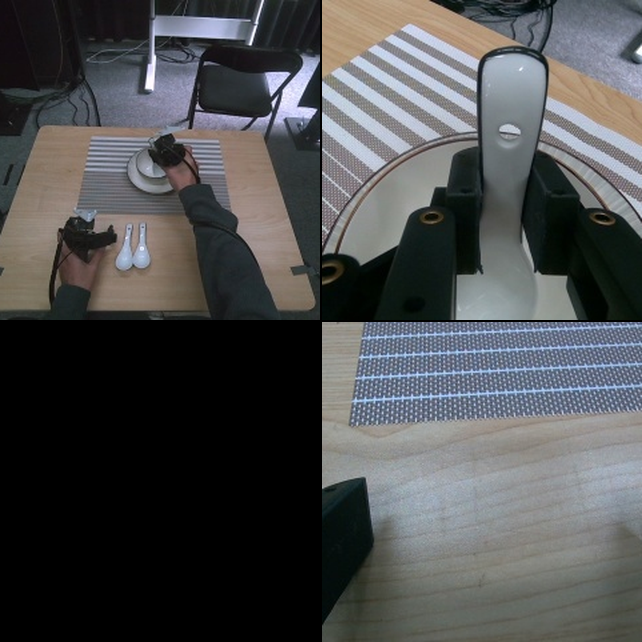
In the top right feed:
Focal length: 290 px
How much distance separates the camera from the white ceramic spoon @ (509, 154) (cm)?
Roughly 8.7 centimetres.
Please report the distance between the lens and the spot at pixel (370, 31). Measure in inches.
Roughly 12.0 inches.
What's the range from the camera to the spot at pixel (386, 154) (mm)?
Roughly 221 millimetres.
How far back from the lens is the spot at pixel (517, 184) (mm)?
Roughly 91 millimetres.
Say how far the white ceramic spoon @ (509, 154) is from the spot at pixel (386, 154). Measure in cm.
Roughly 15.8 centimetres.
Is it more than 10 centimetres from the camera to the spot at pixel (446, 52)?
Yes.
